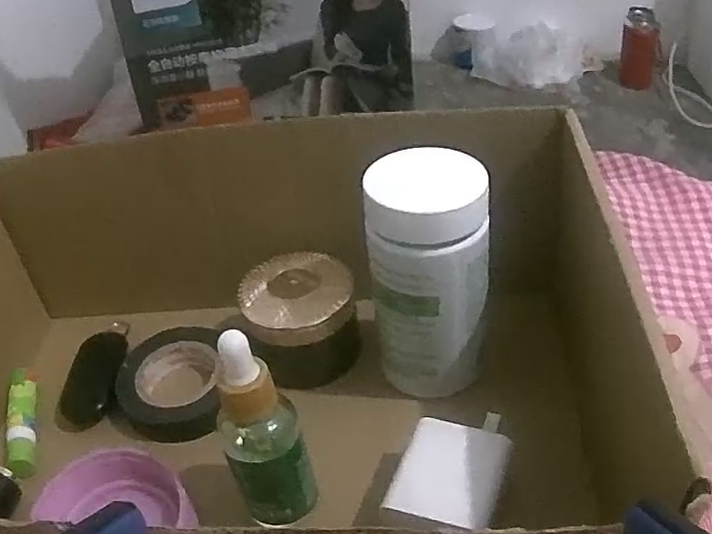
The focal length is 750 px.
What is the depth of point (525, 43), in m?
1.492
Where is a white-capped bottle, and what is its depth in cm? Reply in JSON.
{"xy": [429, 268], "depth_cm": 28.5}
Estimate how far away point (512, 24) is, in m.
1.577
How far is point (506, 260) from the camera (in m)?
0.367
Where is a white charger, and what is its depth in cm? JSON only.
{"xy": [449, 476], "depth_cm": 27.4}
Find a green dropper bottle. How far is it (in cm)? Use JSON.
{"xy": [267, 439], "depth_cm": 25.6}
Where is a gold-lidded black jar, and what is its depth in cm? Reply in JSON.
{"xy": [300, 315], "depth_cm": 32.4}
